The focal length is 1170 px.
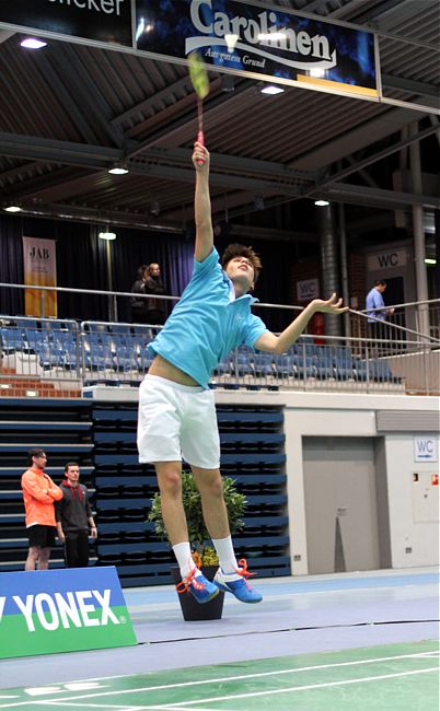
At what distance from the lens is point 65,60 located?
22.0 meters

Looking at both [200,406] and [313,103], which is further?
[313,103]

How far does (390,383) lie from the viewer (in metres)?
23.8

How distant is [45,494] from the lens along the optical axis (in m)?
16.3

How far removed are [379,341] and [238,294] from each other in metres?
16.4

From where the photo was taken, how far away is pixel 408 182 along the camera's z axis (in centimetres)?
2992

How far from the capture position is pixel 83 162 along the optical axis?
24.4 m

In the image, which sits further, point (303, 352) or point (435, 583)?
point (303, 352)

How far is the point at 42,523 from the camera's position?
16.3 metres

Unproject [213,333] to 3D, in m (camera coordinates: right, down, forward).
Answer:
(-0.04, -0.13, 6.95)

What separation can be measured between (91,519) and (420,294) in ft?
45.5

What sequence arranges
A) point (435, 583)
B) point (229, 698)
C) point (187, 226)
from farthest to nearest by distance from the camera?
point (187, 226)
point (435, 583)
point (229, 698)

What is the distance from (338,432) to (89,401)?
18.1 ft

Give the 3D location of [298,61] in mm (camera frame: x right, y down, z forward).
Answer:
(1151, -4321, 17141)

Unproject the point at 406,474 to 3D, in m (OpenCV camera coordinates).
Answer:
(3.75, 2.39, 23.44)

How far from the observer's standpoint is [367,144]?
85.6ft

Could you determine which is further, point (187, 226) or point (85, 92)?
point (187, 226)

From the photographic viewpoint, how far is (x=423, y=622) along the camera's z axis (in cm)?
866

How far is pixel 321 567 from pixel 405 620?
1315 cm

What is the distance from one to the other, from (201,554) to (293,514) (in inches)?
393

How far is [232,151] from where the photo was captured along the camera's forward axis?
1004 inches

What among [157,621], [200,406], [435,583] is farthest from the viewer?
[435,583]

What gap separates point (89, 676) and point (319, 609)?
16.4 ft
